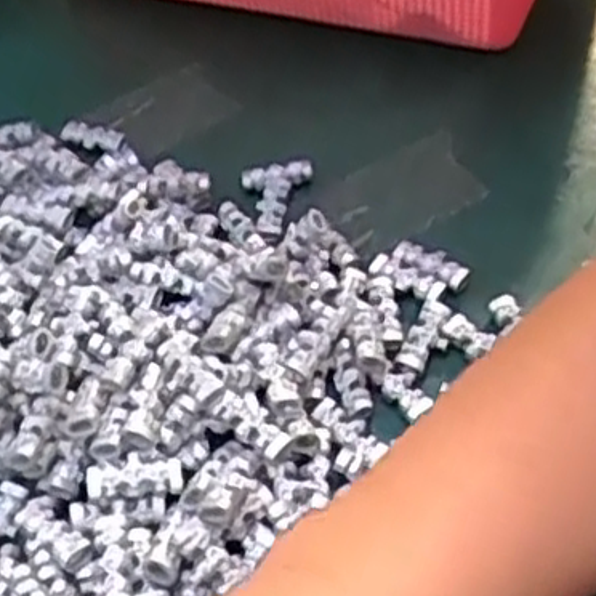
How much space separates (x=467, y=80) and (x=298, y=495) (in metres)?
0.23

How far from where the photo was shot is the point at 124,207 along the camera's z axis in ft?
1.32

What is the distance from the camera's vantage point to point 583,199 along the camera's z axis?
0.42 meters

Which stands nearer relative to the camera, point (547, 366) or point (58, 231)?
point (547, 366)

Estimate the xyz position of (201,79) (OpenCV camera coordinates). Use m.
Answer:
(-0.046, -0.103, 0.482)

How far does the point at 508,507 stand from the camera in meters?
0.26

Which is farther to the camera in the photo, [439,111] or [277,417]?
[439,111]

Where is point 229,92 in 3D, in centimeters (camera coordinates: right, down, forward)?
(-3.2, -9.7, 48.0)

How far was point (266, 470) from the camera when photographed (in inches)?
13.34

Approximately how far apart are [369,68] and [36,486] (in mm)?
252

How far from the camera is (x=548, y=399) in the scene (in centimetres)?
28.2

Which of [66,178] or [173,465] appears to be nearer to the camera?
[173,465]

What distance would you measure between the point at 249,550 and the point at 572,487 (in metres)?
0.10

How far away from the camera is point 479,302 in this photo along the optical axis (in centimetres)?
38.6

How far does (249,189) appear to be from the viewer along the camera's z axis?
1.410 feet

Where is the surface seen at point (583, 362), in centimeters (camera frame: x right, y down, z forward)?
(7.9, 1.8, 28.8)

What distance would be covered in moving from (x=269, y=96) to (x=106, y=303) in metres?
0.15

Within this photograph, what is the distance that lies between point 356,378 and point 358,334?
1.7cm

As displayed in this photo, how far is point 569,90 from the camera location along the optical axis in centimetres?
46.9

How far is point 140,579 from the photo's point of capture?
1.028ft

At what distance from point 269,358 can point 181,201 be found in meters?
0.09

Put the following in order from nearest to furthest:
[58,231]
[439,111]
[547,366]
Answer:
[547,366] → [58,231] → [439,111]

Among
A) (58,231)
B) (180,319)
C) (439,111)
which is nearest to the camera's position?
(180,319)
